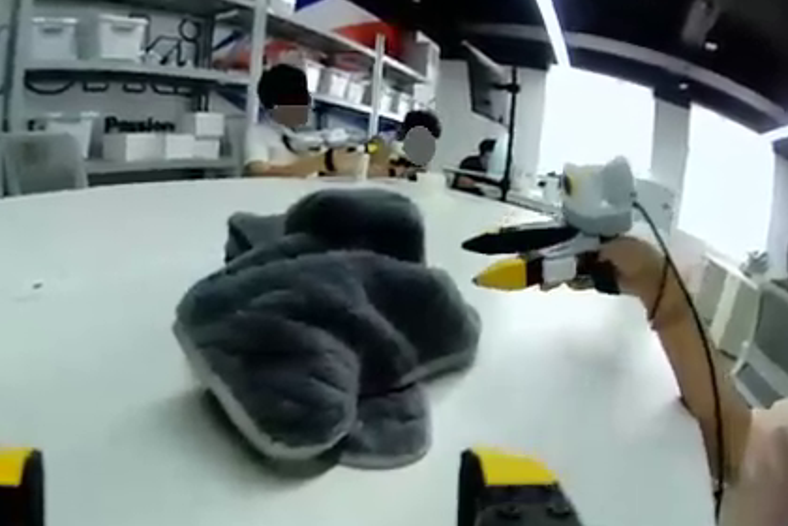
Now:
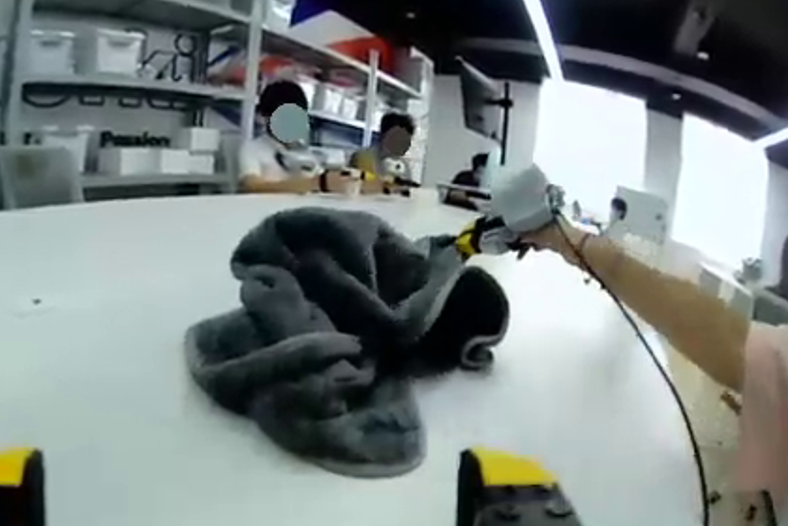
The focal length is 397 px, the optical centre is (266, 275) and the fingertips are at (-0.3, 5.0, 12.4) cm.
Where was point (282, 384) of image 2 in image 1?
[279, 371]
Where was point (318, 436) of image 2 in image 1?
[317, 425]
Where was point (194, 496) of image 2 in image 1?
[189, 489]
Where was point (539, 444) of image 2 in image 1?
[542, 439]
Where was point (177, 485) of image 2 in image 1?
[172, 477]
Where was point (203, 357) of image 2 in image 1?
[199, 343]
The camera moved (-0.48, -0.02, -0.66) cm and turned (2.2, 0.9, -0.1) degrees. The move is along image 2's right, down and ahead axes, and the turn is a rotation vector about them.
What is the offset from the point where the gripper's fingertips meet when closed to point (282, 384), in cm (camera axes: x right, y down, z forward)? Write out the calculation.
Match in image 1: (279, 371)
Lens distortion: small
With the camera's turn undone = (279, 371) rotated by (-2.2, -0.9, 0.1) degrees = (273, 387)
Disparity in x = 273 − 282 = -9 px, too small to triangulate
Estimated depth ≈ 22.0 cm
Right of the camera ≈ 0.9 cm
Down from the camera ≈ 6.2 cm
From the fingertips = (right, down, depth) − fingertips = (0.9, 6.2, 22.0) − (-0.3, 5.0, 12.4) = (1.2, 1.2, 9.6) cm
Between the fingers? no
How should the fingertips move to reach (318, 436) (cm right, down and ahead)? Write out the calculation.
Match in image 1: (317, 425)
Lens distortion: small
With the camera's turn undone = (317, 425) rotated by (-2.2, -0.9, 0.1) degrees = (311, 442)
Disparity in x = 311 − 318 = -7 px, too small to triangulate
Estimated depth ≈ 20.6 cm
Right of the camera ≈ 2.8 cm
Down from the camera ≈ 9.0 cm
From the fingertips = (right, down, depth) − fingertips = (2.8, 9.0, 20.6) − (-0.3, 5.0, 12.4) = (3.1, 4.0, 8.2) cm
Between the fingers? no
